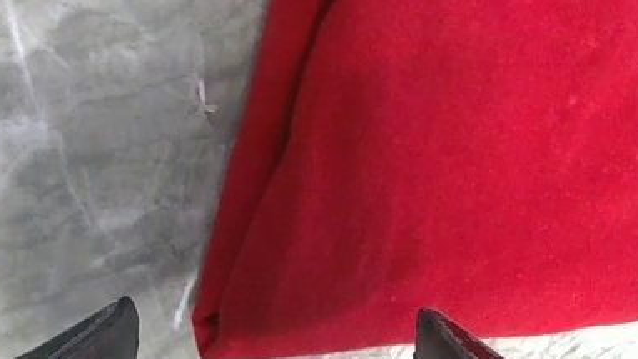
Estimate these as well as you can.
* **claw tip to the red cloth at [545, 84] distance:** 3.9 inches
